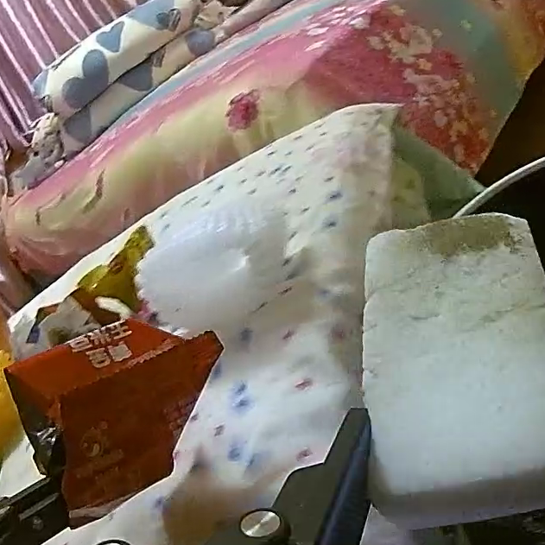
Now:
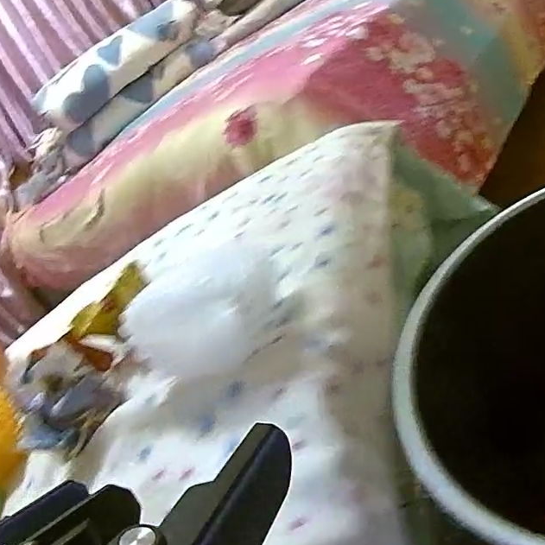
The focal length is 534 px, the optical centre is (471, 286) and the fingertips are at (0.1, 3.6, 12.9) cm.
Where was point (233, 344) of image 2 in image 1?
[245, 292]
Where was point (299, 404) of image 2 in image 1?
[306, 347]
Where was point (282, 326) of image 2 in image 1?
[290, 280]
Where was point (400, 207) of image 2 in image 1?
[401, 182]
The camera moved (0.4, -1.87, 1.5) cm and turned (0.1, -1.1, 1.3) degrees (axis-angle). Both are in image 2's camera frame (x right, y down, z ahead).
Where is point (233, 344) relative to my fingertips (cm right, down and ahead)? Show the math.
Same point in image 1: (245, 292)
Lens distortion: too large to triangulate
Depth by eye ≈ 21.4 cm
Right of the camera ≈ -10.3 cm
Down from the camera ≈ 2.5 cm
From the fingertips = (right, down, depth) − fingertips = (-10.3, 2.5, 21.4) − (0.1, 3.6, 12.9) = (-10.4, -1.1, 8.5) cm
If I closed now, would that point be between the fingertips? no
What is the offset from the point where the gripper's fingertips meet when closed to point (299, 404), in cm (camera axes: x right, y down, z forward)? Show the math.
Same point in image 1: (306, 347)
Lens distortion: too large to triangulate
Depth by eye ≈ 19.2 cm
Right of the camera ≈ -6.5 cm
Down from the camera ≈ 4.5 cm
From the fingertips = (right, down, depth) − fingertips = (-6.5, 4.5, 19.2) − (0.1, 3.6, 12.9) = (-6.6, 0.9, 6.3) cm
If I closed now, would that point be between the fingertips? no
